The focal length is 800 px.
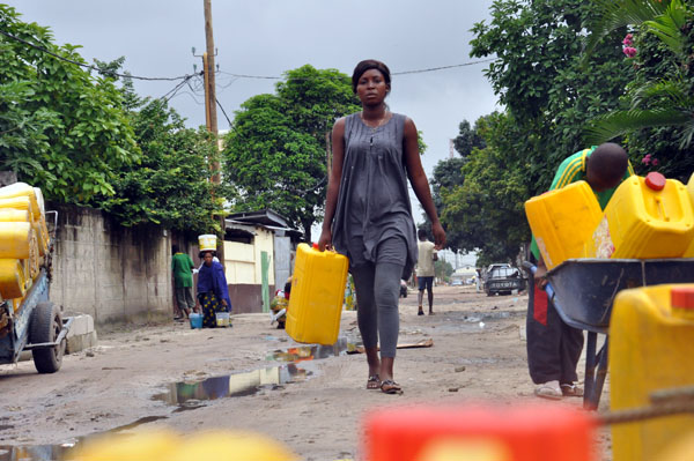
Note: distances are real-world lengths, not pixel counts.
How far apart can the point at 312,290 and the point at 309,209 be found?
3898 centimetres

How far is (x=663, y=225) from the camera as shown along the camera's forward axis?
128 inches

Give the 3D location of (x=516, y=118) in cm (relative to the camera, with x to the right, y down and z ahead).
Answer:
(396, -262, 1877)

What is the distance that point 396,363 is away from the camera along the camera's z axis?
23.8 feet

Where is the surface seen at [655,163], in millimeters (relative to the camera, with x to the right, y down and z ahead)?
(3808, -829, 9930)

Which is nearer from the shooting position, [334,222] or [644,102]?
[334,222]

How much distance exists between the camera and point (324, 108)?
44750 mm

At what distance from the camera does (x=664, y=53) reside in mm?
10320

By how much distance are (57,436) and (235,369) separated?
10.8 feet

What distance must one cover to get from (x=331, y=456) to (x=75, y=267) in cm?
1306

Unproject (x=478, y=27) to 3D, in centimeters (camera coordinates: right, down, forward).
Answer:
(314, -487, 1922)

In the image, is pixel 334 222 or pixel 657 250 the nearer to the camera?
pixel 657 250

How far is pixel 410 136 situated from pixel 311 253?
1.04 meters

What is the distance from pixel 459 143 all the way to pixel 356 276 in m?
54.3

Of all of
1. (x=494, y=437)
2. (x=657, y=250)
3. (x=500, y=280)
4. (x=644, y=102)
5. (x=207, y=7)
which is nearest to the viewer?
(x=494, y=437)

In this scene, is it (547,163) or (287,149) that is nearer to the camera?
(547,163)

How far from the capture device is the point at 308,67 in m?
44.8

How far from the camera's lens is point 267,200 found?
42.8m

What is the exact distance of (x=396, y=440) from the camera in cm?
90

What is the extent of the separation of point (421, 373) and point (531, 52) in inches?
526

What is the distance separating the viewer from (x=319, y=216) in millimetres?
45781

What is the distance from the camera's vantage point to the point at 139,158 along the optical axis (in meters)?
15.1

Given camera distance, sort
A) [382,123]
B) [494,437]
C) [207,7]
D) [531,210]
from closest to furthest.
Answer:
1. [494,437]
2. [531,210]
3. [382,123]
4. [207,7]
